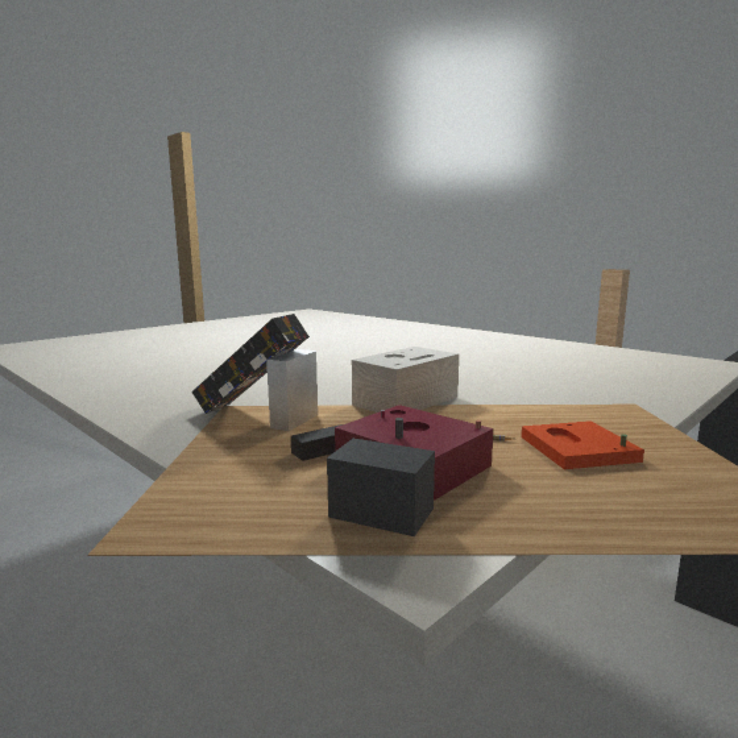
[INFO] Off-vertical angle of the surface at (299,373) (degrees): 0
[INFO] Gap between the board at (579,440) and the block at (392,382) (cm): 18
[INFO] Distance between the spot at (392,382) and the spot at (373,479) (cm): 33
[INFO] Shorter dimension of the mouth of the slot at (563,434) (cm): 3
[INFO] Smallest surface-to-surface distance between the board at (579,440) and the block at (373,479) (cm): 19
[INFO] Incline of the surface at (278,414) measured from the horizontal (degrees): 90
